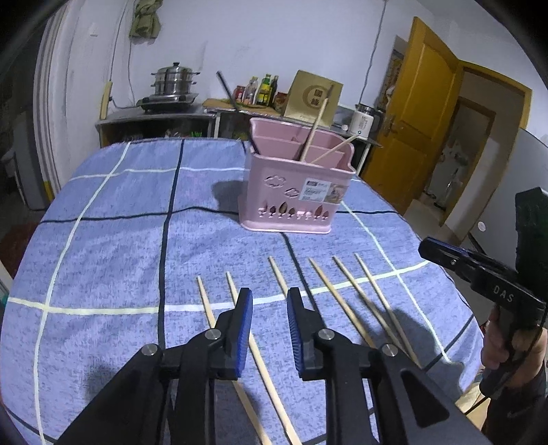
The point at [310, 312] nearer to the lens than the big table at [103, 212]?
Yes

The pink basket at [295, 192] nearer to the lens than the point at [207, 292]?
No

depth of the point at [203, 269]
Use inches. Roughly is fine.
9 inches

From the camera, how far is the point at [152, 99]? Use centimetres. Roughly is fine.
83 centimetres

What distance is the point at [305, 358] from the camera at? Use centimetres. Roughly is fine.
7 centimetres

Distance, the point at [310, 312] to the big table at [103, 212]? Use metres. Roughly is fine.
0.33 metres

